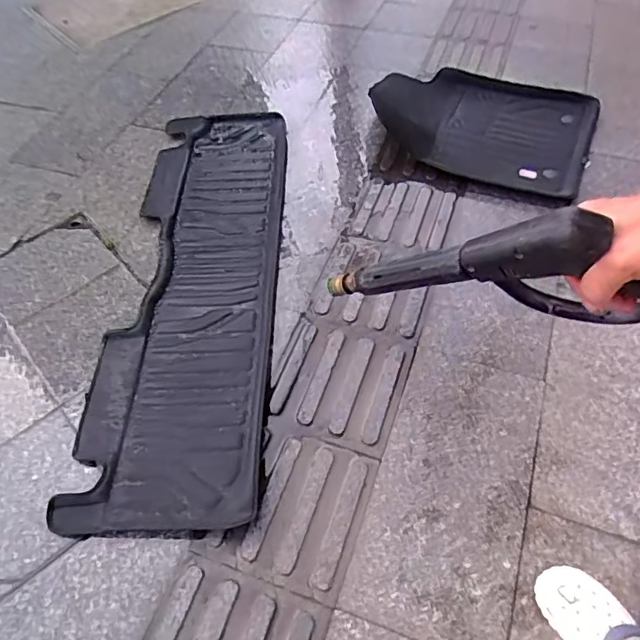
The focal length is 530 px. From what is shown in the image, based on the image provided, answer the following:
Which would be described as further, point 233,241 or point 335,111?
point 335,111

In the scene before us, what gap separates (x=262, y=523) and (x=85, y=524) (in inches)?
13.75

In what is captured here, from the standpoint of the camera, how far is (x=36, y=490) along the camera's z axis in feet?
3.67

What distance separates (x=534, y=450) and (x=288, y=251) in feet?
2.56

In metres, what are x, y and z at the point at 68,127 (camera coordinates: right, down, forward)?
(-0.869, -0.667, 1.839)

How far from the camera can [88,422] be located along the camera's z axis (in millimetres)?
1206

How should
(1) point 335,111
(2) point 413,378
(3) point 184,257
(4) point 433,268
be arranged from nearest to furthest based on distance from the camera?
1. (4) point 433,268
2. (2) point 413,378
3. (3) point 184,257
4. (1) point 335,111

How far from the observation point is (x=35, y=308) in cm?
139.8

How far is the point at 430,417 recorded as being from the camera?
1.17 meters

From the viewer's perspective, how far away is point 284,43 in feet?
6.03

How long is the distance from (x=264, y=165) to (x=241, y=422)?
83.1cm

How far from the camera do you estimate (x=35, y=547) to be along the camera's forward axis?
1.05 meters

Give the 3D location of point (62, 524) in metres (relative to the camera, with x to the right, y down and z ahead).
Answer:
(-0.511, 0.406, 1.054)

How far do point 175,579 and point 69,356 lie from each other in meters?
0.61

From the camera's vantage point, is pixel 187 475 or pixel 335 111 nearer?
pixel 187 475

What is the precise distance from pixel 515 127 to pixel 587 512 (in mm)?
1117

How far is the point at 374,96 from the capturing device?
64.85 inches

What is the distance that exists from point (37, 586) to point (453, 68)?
1.80 m

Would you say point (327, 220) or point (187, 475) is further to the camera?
point (327, 220)

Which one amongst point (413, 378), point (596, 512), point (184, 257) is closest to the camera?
point (596, 512)

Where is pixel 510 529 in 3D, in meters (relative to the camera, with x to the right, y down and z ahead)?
(0.369, 0.406, 1.029)

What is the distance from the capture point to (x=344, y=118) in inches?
66.62

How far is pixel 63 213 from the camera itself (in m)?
1.63
